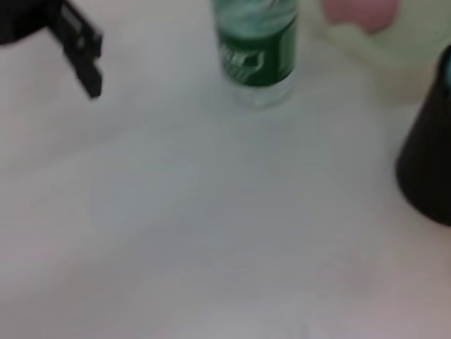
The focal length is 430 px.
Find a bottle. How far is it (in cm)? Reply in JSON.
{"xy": [257, 49], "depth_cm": 29.8}
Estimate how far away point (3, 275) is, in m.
0.30
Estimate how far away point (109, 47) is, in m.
0.41
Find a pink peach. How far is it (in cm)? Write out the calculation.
Position in the image: (359, 14)
Endpoints: (325, 16), (394, 16)
Span in the image = 394 - 325 = 69 px
Physical span ≈ 5.7 cm
Distance from the camera = focal length · physical span / span in the image = 430 · 5.7 / 69 = 35.5 cm
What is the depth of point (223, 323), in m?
0.27
